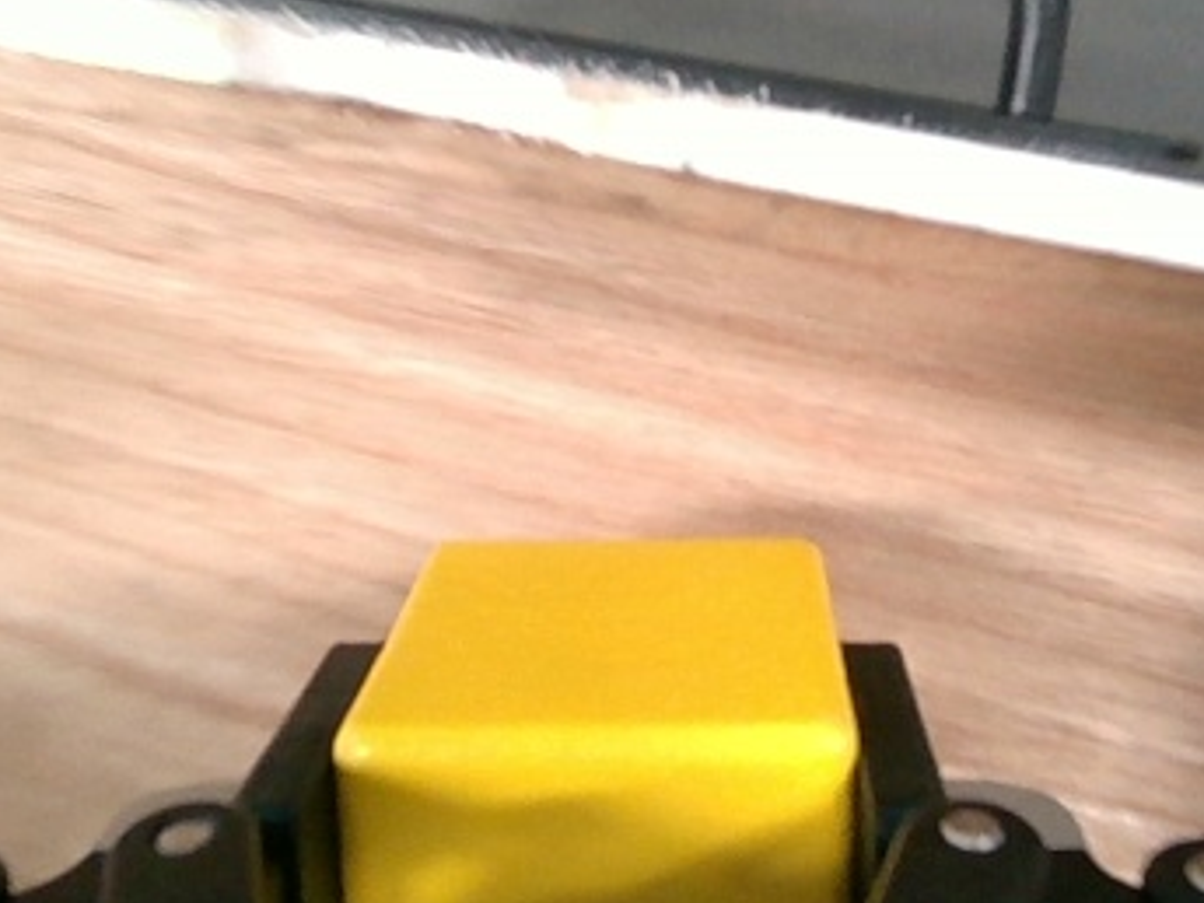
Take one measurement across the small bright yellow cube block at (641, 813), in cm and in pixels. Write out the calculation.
Real size ≈ 4.7 cm
Edge pixels: (341, 813), (852, 813)
Size in pixels = 852 − 341 = 511 px
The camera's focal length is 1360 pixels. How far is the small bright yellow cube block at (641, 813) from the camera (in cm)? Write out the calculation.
Depth = focal length × real size ÷ size in pixels = 1360 × 4.7 ÷ 511 = 12.5 cm
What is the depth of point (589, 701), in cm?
13.0
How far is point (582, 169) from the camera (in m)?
0.202
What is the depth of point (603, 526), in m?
0.224
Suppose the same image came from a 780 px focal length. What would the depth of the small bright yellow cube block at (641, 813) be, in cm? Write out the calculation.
Depth = focal length × real size ÷ size in pixels = 780 × 4.7 ÷ 511 = 7.2 cm
